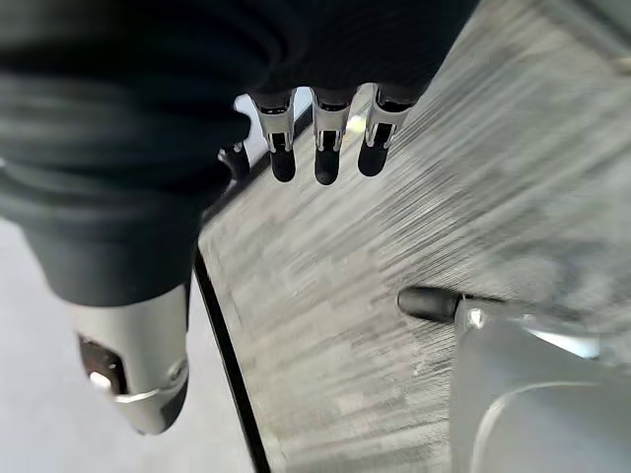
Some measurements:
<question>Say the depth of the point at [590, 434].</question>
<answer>7 inches</answer>
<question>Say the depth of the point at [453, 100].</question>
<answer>26 inches</answer>
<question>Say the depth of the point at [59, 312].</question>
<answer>28 inches</answer>
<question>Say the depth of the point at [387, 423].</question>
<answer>29 inches</answer>
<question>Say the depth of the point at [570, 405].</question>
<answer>8 inches</answer>
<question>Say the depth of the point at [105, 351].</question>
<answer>3 inches</answer>
